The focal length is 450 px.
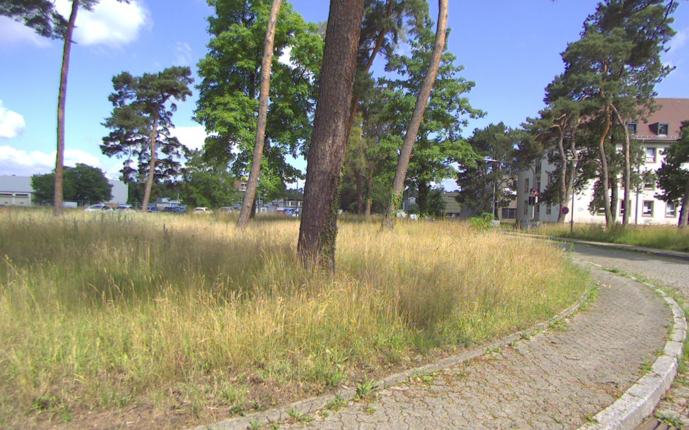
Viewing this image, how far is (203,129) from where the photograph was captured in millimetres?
31048

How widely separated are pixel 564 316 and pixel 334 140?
4063mm

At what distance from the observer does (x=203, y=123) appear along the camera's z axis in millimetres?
31872

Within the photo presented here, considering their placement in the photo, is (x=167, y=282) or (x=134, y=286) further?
(x=134, y=286)

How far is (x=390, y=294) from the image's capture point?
4.67 m

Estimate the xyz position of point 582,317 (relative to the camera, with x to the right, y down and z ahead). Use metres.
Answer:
(3.38, 1.40, 6.48)

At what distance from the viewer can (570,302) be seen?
23.6 ft

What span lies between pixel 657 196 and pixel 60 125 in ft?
228

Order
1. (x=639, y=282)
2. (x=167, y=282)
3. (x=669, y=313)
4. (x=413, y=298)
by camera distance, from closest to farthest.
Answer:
(x=413, y=298)
(x=167, y=282)
(x=669, y=313)
(x=639, y=282)

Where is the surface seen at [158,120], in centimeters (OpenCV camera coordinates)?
(-1700, -827, 3994)

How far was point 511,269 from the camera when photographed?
22.3 ft

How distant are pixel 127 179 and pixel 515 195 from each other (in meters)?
62.9

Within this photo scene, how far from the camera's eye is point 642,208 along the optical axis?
66.1 m

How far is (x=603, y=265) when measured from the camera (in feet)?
44.2

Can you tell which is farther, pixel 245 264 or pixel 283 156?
pixel 283 156

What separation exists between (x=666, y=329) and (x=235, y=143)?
26.3 metres

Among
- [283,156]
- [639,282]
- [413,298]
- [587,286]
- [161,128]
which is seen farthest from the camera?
[161,128]

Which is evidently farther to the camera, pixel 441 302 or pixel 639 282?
pixel 639 282

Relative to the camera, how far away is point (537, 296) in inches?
266

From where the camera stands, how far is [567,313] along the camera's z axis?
6.55m

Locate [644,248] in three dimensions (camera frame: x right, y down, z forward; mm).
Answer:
(14146, 1547, 21752)

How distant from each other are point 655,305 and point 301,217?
6094 mm

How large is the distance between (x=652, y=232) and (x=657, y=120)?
157 ft
